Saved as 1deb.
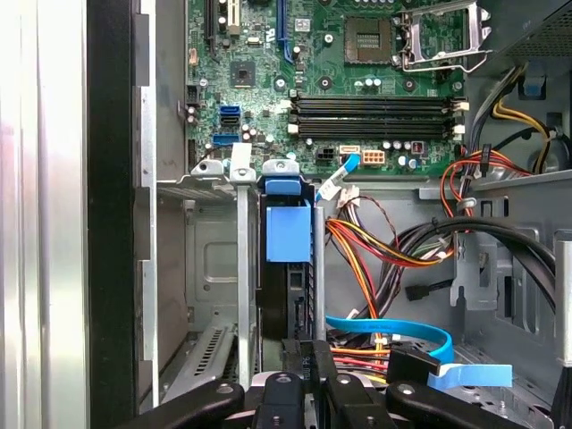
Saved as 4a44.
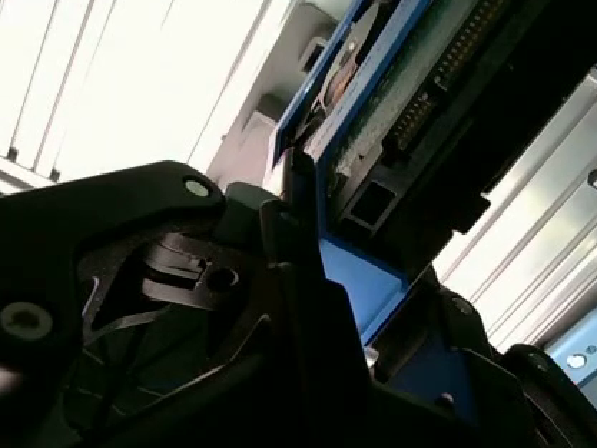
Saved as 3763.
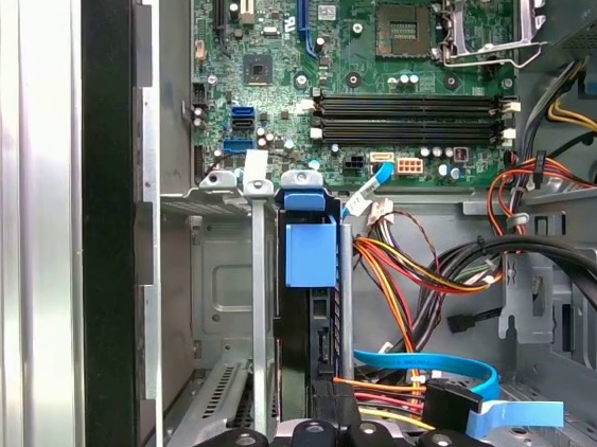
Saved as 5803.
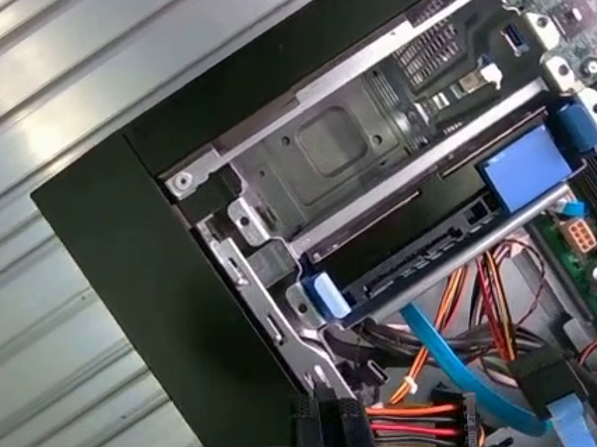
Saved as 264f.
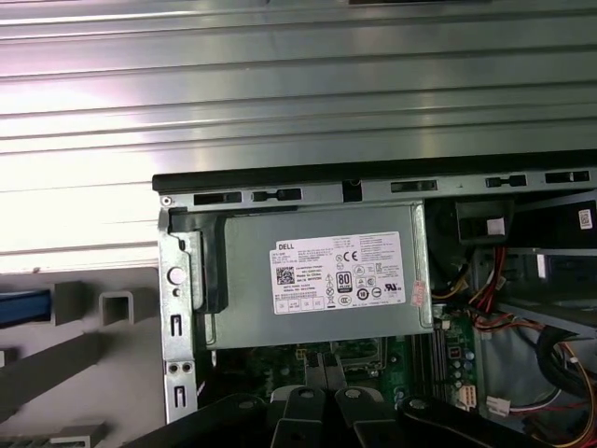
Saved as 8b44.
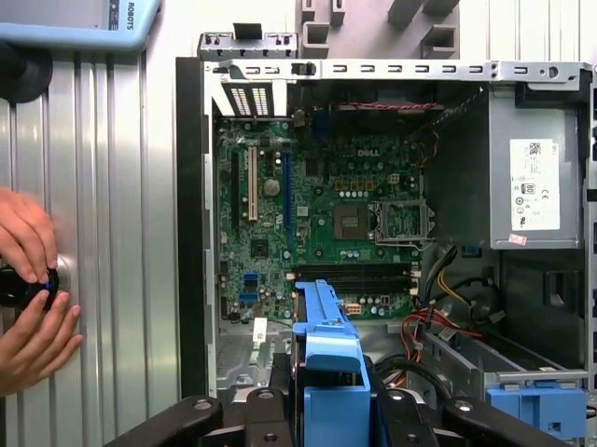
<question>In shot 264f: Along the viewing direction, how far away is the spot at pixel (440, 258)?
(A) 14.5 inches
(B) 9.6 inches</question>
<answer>A</answer>
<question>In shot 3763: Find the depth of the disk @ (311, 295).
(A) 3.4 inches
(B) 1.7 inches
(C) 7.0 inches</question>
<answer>C</answer>
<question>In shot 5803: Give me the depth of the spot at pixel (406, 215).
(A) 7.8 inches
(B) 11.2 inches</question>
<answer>A</answer>
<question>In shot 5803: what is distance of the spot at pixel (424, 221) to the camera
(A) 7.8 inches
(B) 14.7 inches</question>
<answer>A</answer>
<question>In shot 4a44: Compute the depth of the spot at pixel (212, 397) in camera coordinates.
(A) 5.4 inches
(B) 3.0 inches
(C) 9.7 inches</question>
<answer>B</answer>
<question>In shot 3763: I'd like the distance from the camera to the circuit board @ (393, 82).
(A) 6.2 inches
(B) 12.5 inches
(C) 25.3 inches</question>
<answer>B</answer>
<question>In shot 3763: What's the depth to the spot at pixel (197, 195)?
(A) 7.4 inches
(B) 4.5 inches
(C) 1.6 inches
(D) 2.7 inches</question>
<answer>A</answer>
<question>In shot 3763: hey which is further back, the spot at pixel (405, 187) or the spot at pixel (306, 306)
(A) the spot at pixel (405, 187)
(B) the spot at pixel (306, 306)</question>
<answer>A</answer>
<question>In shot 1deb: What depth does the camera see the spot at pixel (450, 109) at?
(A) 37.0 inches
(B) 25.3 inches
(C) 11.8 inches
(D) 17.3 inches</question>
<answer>C</answer>
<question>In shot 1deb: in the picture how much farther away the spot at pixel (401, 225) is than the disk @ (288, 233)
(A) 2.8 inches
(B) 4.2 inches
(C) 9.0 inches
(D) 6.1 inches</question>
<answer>D</answer>
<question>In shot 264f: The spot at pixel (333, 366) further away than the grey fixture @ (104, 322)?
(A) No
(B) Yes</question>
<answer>A</answer>
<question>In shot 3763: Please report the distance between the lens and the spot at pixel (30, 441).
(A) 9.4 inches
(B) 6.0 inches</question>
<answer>B</answer>
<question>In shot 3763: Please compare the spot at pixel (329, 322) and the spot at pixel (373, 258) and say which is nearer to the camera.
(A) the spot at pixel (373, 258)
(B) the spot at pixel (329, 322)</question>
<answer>B</answer>
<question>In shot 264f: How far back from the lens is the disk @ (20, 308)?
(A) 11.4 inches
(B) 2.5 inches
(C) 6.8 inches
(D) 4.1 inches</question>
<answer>A</answer>
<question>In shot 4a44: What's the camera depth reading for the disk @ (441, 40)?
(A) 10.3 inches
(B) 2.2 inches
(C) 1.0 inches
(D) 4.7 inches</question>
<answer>D</answer>
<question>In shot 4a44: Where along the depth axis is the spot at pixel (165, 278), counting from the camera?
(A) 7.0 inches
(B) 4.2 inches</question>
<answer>B</answer>
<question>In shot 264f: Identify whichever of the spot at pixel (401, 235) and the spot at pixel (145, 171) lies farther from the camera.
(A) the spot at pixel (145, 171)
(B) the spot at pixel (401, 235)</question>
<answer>A</answer>
